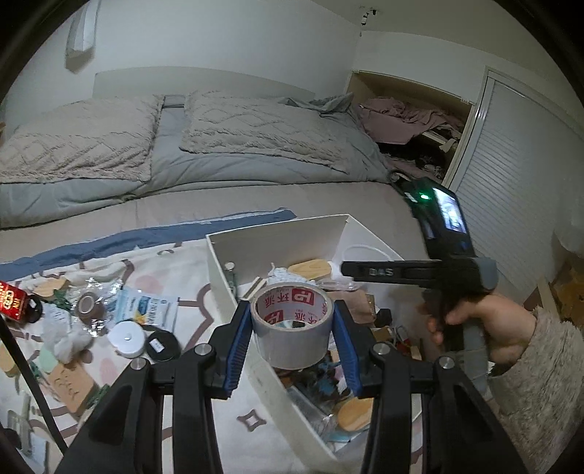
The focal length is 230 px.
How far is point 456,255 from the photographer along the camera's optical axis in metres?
0.150

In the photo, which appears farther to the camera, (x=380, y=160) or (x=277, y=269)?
(x=380, y=160)

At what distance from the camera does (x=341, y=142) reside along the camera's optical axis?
945mm

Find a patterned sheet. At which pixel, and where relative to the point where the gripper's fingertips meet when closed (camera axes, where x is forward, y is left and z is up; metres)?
(175, 269), offset (0.210, 0.192, 0.002)

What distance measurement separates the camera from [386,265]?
190 mm

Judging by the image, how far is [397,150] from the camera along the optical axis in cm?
111.4

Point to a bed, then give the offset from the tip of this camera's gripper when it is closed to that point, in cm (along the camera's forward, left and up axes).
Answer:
(255, 204), offset (49.7, 9.9, 16.5)

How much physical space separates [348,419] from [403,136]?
1.204m

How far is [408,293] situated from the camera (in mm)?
325

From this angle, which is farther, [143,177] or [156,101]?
[156,101]

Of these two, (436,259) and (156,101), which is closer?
(436,259)

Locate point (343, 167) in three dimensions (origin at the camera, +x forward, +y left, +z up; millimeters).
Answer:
(908, -233, 360)

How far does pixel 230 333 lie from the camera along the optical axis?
8.5cm

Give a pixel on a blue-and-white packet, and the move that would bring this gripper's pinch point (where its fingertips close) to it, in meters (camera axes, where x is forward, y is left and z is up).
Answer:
(150, 306), offset (0.144, 0.203, -0.047)

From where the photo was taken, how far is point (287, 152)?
77.1 centimetres

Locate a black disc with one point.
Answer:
(161, 344)

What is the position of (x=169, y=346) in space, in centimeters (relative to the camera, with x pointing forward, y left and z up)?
(23.9, 15.5, -12.4)

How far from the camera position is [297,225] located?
0.361 metres

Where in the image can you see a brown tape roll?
(87, 309)

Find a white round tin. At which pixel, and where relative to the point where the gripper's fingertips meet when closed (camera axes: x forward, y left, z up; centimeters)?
[127,337], offset (9.4, 21.7, -8.2)

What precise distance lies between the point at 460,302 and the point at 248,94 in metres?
1.153

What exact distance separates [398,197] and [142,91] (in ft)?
4.157

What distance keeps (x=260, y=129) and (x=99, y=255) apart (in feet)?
2.130
